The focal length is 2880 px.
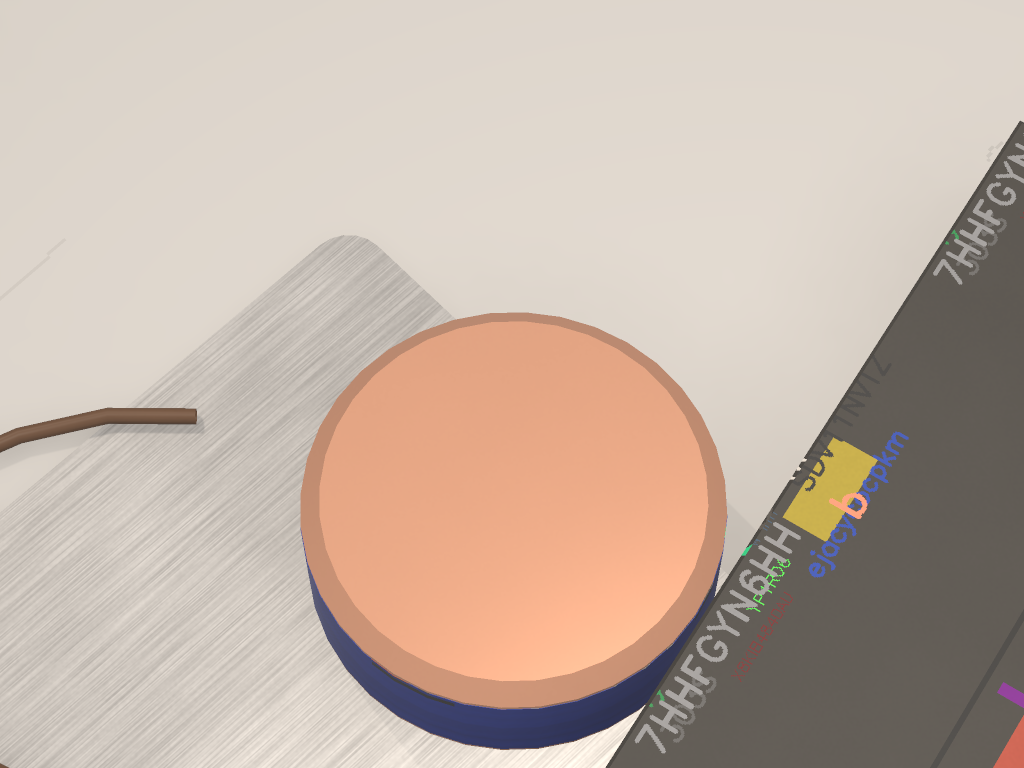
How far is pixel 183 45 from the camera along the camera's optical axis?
0.65m

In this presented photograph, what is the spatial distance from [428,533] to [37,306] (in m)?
0.12

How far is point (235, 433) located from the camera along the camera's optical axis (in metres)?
0.61

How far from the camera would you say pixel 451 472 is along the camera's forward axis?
571 mm

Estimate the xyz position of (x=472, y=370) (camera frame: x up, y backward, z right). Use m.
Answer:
(0.003, -0.580, -0.008)

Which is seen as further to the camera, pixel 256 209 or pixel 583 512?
pixel 256 209

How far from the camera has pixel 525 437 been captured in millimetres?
574

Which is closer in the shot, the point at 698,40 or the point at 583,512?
the point at 583,512

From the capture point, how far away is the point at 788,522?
0.57 metres

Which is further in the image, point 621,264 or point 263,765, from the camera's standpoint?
point 621,264

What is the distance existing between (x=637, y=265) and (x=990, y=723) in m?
0.14

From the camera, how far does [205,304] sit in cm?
62.6

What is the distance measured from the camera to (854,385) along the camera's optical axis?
1.912 ft

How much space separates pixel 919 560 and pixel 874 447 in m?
0.03

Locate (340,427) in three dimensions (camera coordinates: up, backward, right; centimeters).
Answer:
(-0.9, -57.5, -3.4)

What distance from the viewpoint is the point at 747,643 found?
0.56m

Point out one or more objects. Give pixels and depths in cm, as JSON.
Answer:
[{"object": "can", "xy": [512, 529], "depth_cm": 56.6}]
